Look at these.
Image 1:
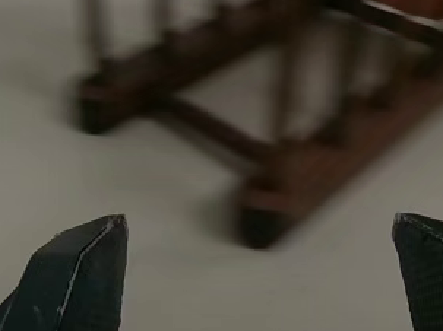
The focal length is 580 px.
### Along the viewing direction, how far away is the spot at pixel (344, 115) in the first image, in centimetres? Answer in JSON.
{"value_cm": 22.2}

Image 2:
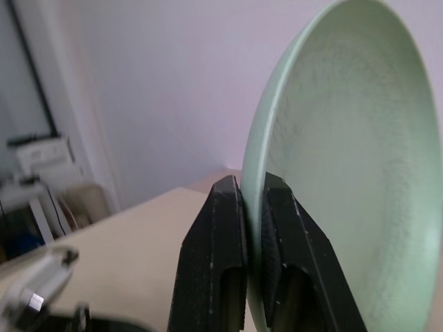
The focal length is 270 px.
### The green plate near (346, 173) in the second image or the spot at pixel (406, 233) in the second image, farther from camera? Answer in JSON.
{"value": "spot at pixel (406, 233) in the second image"}

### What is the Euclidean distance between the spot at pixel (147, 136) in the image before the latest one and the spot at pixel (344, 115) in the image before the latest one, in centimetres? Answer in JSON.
{"value_cm": 8.8}

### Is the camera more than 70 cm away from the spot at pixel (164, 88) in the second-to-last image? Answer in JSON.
{"value": false}

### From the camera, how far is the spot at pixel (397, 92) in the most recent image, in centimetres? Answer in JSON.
{"value_cm": 16.6}

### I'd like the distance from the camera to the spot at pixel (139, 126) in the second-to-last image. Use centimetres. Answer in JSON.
{"value_cm": 26.5}

